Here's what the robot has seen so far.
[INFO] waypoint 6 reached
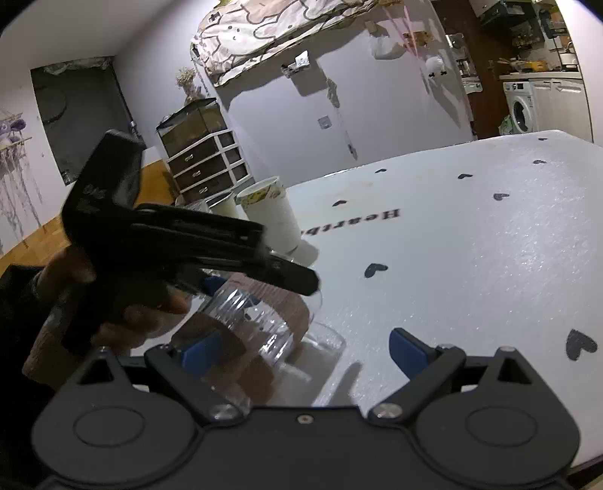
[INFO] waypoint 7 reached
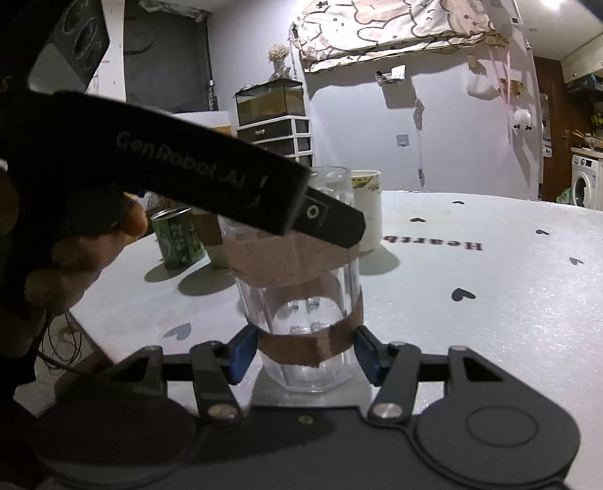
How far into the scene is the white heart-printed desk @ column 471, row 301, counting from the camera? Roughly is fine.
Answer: Depth: 9 inches.
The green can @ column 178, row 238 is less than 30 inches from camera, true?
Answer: Yes.
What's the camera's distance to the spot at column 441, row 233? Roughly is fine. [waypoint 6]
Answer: About 11 inches.
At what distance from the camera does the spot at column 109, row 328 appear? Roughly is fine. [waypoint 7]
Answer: I'd say 10 inches.
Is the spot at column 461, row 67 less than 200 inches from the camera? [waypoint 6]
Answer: Yes.
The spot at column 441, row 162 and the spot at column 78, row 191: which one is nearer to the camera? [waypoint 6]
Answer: Going with the spot at column 78, row 191.
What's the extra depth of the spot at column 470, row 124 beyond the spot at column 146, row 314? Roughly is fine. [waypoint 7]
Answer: by 26 inches
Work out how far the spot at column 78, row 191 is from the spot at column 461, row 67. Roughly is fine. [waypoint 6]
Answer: Straight line: 135 inches.
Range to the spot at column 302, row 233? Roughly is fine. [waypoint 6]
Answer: Approximately 17 inches.
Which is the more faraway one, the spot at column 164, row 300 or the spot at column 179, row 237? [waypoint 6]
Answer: The spot at column 164, row 300.
